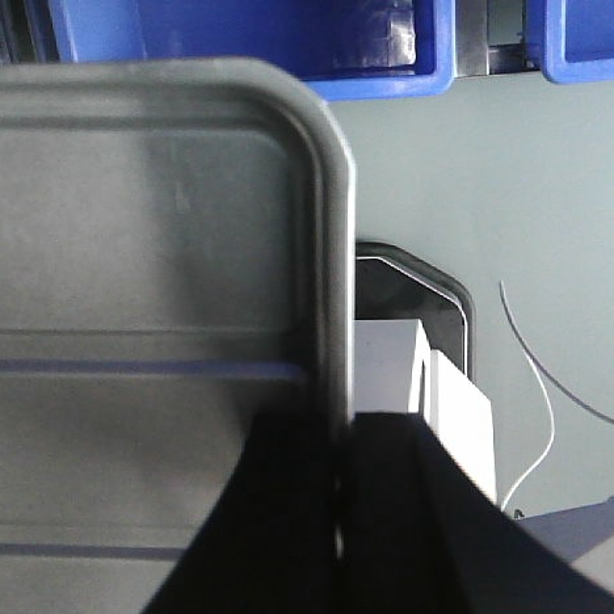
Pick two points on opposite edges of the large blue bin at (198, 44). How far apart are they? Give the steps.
Real size ≈ 35.6 cm
Edge pixels: (58, 44), (454, 44)
Apparent size = 454 − 58 = 396 px
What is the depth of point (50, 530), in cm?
14.7
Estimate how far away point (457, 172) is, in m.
0.96
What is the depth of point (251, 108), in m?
0.11
